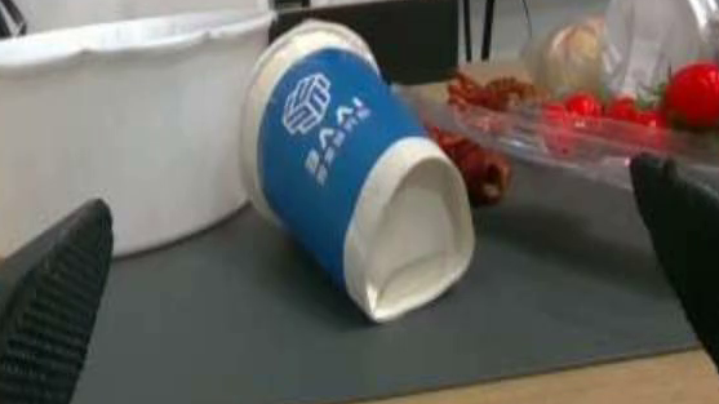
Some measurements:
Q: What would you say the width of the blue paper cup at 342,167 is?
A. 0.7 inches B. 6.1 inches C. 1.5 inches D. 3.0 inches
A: D
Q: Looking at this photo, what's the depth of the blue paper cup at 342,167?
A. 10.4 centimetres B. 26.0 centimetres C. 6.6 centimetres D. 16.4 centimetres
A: B
